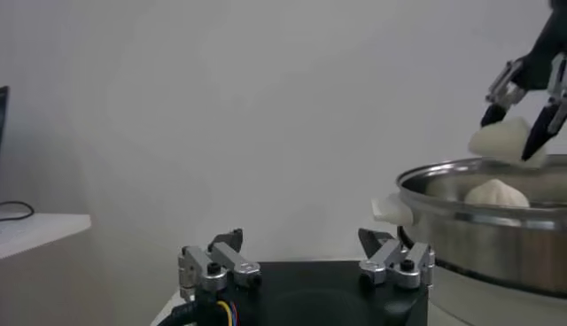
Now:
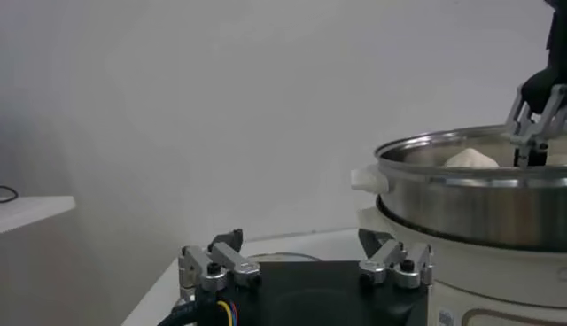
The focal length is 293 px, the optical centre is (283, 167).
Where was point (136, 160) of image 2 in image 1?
[152, 178]
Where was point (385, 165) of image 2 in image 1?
[408, 195]
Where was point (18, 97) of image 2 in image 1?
[42, 114]
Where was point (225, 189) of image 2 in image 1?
[238, 209]
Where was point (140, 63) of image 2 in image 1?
[160, 84]
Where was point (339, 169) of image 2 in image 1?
[355, 193]
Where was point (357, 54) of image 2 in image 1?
[374, 79]
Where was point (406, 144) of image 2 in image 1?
[429, 172]
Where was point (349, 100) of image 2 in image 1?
[366, 124]
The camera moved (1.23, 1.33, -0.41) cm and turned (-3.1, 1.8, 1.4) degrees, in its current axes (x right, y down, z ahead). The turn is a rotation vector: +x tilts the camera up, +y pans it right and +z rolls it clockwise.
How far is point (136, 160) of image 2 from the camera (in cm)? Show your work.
Match in image 1: (152, 178)
Lens distortion: small
With the camera's turn undone = (152, 178) rotated by (3.1, -1.8, -1.4) degrees = (141, 166)
Disparity in y = 166 − 160 = 6 px, too small to triangulate
Estimated depth ≈ 68.8 cm
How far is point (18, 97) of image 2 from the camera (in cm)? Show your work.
Match in image 1: (42, 114)
Lens distortion: small
With the camera's turn undone = (42, 114) rotated by (3.1, -1.8, -1.4) degrees = (22, 102)
Disparity in y = 102 − 97 = 5 px, too small to triangulate
Estimated depth ≈ 67.1 cm
